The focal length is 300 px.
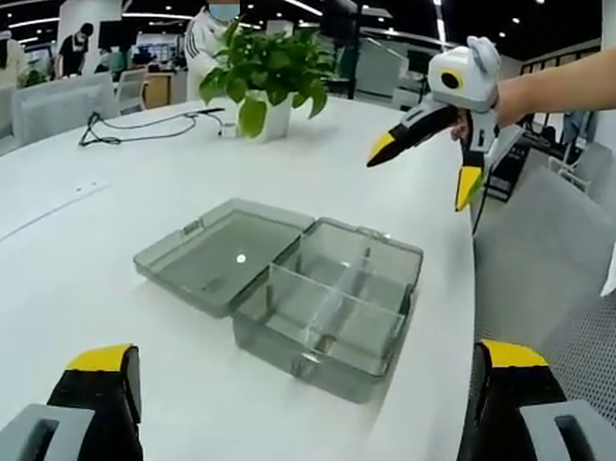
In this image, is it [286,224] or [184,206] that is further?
[184,206]

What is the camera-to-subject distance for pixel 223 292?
0.230m

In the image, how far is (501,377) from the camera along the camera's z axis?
0.068 meters

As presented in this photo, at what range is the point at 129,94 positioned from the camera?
87.50 inches

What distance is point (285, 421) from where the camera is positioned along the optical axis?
0.169 meters

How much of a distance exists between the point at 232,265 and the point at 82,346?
161 millimetres

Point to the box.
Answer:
(333,306)

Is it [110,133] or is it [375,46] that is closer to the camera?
[110,133]

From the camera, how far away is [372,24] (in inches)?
173.83

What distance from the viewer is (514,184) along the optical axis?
2465 mm

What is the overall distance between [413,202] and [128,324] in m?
0.462

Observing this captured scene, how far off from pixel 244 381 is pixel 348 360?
0.082 m

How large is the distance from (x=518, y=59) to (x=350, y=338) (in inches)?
252.85

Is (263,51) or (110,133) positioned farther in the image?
(110,133)

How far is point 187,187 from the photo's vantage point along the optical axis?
44.9 cm

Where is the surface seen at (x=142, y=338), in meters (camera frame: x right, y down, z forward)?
(-0.136, 0.091, 0.206)

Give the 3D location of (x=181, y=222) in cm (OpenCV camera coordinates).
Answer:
(-16.4, -1.0, 36.0)

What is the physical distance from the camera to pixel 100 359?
0.246 ft
